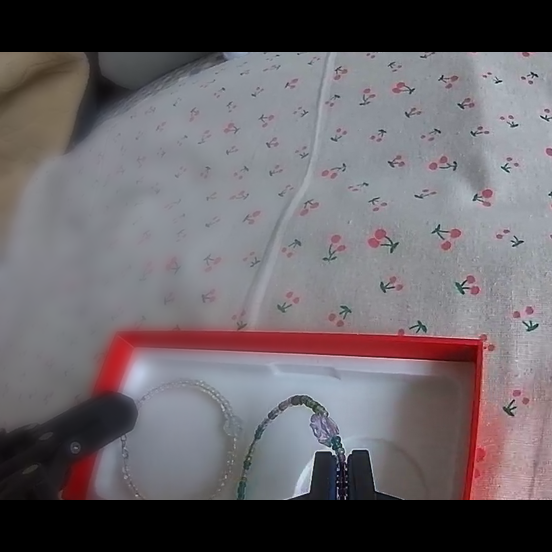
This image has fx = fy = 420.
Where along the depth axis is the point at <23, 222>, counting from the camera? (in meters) Estimated at 0.612 m.
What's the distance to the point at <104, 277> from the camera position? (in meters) About 0.353 m from the camera.
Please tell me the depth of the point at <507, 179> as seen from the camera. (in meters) Estimated at 0.218 m.
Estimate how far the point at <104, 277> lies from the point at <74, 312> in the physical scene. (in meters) It's about 0.047 m.
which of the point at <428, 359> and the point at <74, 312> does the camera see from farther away The point at <74, 312> is further away.
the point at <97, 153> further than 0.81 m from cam No.
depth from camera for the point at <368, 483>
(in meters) 0.087 m, roughly.
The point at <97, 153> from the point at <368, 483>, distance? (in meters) Roughly 0.520 m in a straight line.
